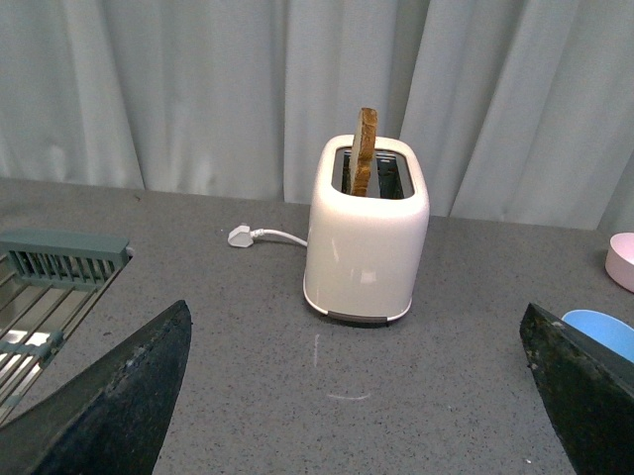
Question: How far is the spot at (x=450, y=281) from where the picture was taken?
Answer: 56.9 centimeters

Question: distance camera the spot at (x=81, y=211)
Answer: 68.6 centimeters

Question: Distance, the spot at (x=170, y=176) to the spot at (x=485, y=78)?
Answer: 57.2 centimeters

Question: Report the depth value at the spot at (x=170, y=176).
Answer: 75.4 centimeters

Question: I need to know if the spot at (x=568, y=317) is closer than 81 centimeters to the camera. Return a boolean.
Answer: true

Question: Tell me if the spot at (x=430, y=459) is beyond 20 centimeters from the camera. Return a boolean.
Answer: true

